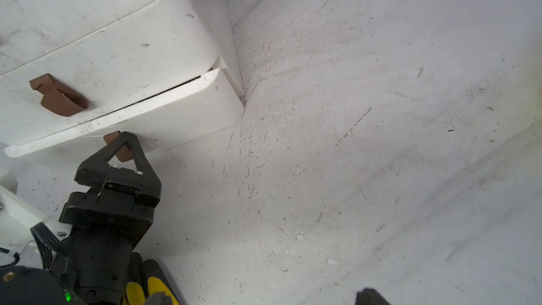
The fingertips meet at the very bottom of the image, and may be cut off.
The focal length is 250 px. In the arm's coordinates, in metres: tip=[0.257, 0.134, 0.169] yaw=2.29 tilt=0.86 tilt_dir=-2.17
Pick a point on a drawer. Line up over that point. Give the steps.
Drawer: pixel (154, 49)
Where the gripper would land: (308, 279)
Offset right in the picture ≈ -0.099 m
Offset up in the picture ≈ 0.162 m
Picture right, in the arm's axes = (cos(yaw), sin(yaw)) = (cos(2.29), sin(2.29)) = (-0.659, 0.752)
Picture up, in the arm's axes = (-sin(yaw), cos(yaw)) = (-0.752, -0.659)
Move = offset right · picture right + offset up · picture up = -0.099 · (-0.659, 0.752) + 0.162 · (-0.752, -0.659) = (-0.057, -0.181) m
Target = tip + move = (0.257, 0.134) + (-0.057, -0.181) = (0.200, -0.047) m
Distance to move = √((-0.057)² + (-0.181)²) = 0.190 m
Lined up before moving (within 0.02 m)? 0.190 ≥ 0.02, so no
